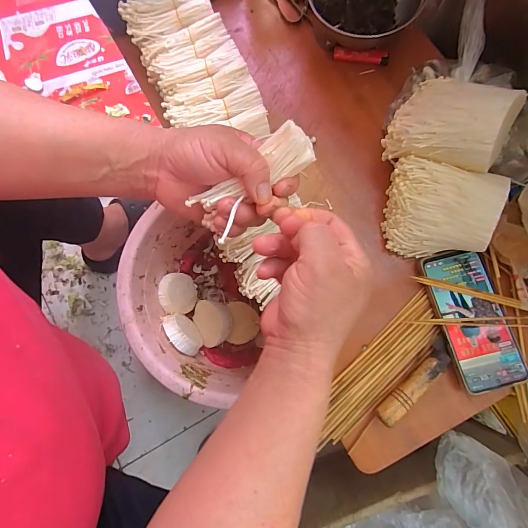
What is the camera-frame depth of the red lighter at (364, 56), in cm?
48.5
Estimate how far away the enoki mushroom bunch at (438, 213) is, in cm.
40.1
